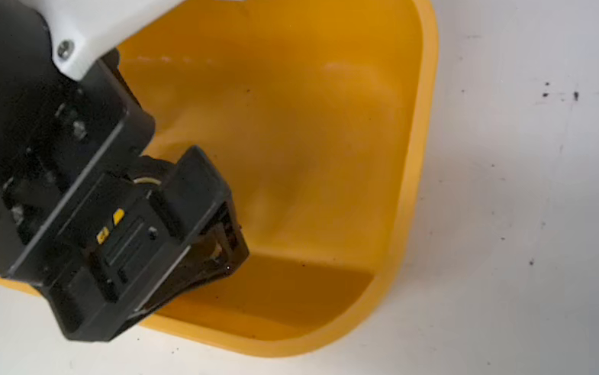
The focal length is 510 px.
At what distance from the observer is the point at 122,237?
0.15m

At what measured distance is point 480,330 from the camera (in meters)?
0.23

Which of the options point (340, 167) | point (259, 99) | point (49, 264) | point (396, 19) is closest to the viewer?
point (49, 264)

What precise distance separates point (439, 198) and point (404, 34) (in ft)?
0.23

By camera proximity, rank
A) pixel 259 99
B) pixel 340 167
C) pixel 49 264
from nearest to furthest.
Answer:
pixel 49 264, pixel 340 167, pixel 259 99

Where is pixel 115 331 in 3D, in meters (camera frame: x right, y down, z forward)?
(-0.059, 0.043, 0.153)

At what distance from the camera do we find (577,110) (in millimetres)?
258

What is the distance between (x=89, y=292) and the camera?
0.15 metres

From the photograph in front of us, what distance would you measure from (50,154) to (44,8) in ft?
0.14

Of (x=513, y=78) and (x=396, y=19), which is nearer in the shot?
(x=396, y=19)

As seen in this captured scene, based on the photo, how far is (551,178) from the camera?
0.25 m

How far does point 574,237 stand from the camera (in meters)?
0.24

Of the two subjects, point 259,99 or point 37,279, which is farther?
point 259,99

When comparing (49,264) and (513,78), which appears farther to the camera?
(513,78)

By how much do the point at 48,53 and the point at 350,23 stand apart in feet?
0.50

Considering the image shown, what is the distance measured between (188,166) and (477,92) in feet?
0.54

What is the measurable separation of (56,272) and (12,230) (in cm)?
1.9

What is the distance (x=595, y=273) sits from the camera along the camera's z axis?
23.3cm

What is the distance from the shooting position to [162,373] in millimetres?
247

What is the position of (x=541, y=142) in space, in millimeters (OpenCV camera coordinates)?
(104, -18, 256)

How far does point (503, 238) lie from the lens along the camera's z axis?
0.24 m

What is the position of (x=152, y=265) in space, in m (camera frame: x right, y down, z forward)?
(-0.045, 0.022, 0.148)

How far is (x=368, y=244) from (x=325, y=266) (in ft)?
0.07
